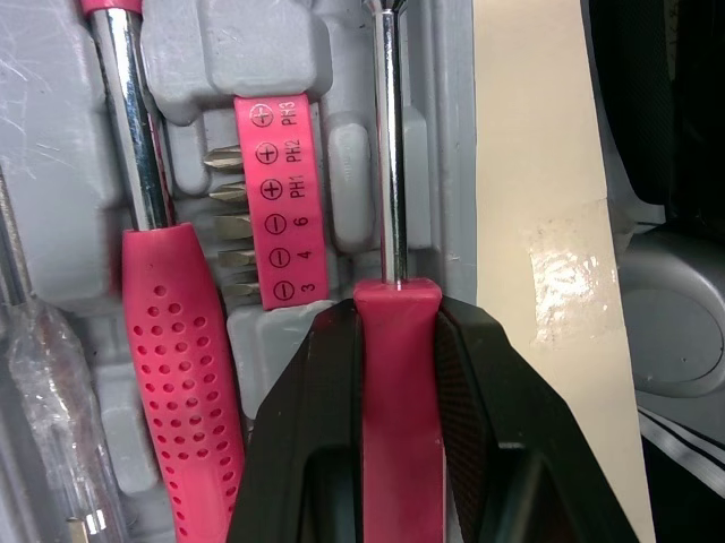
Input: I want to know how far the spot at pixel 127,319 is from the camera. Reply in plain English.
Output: 10.2cm or so.
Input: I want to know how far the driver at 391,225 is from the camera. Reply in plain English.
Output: 9.5cm or so.
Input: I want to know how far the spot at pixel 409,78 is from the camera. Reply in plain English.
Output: 9.9cm or so.
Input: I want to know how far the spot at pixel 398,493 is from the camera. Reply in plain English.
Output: 9.5cm or so.
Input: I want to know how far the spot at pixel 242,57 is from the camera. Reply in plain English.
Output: 9.5cm or so.
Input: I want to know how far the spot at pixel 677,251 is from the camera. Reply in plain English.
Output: 24.6cm or so.
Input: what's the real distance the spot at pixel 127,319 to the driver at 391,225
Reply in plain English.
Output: Somewhere around 6.4cm.
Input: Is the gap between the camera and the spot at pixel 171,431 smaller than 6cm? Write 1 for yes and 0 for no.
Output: 0
